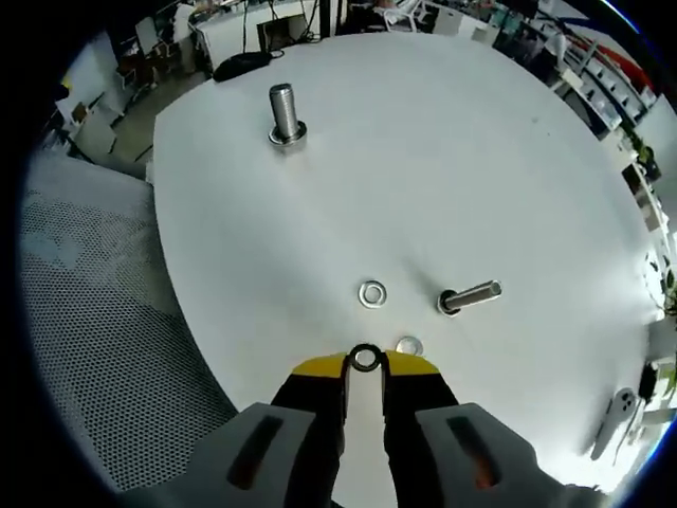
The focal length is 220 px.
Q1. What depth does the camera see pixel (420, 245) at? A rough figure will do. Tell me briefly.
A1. Its depth is about 7 inches.

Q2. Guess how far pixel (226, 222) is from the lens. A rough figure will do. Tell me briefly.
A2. Around 7 inches.

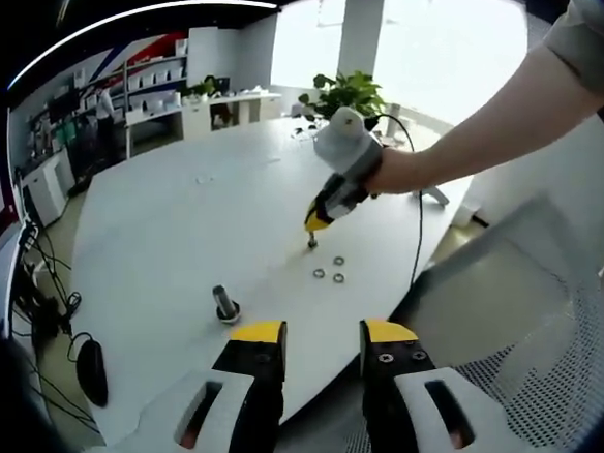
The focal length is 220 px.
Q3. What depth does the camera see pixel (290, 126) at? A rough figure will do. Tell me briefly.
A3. Its depth is about 45 inches.

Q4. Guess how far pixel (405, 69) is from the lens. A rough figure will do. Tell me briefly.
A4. Around 79 inches.

